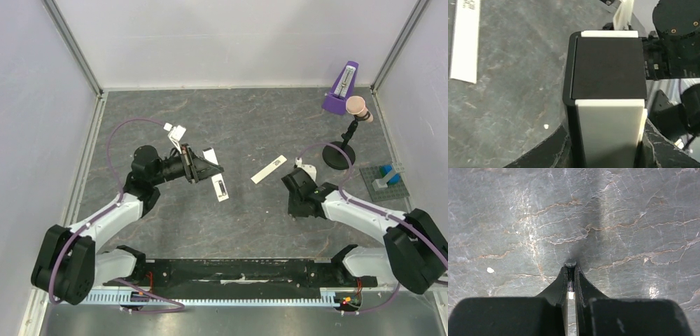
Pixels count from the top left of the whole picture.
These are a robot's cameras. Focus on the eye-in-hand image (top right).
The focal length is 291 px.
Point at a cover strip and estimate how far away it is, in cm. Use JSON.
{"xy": [466, 29], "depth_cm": 35.3}
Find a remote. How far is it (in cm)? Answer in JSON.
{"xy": [606, 77], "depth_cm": 8.2}
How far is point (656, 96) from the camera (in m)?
0.647
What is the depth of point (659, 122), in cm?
57.5
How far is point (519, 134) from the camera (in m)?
0.352
